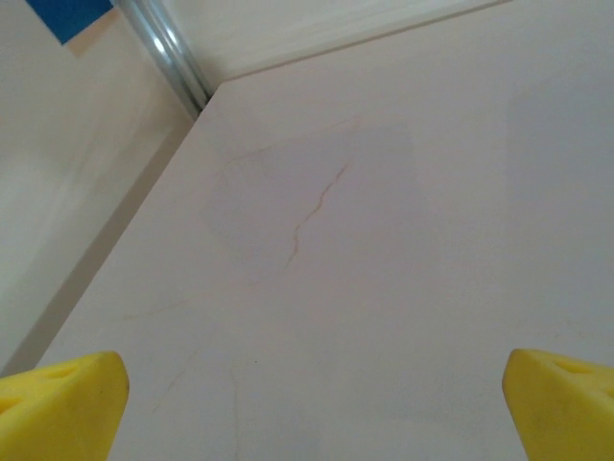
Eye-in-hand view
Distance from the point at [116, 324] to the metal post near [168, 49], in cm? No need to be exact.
Best guess: 37 cm.
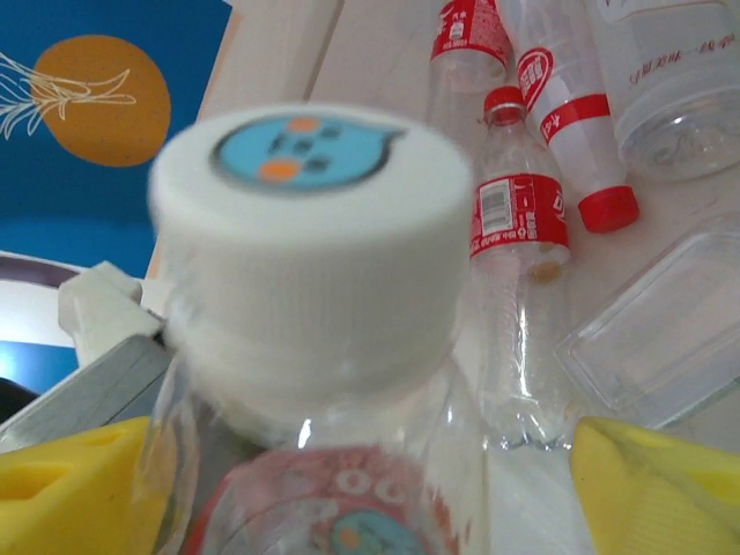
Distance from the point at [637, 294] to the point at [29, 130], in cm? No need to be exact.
Best guess: 66 cm.
